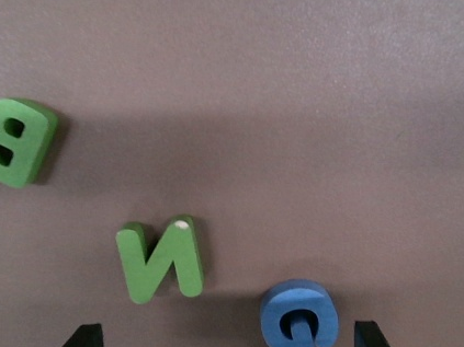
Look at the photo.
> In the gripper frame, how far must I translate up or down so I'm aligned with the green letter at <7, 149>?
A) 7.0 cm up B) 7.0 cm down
A
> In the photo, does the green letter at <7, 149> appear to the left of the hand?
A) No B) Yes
B
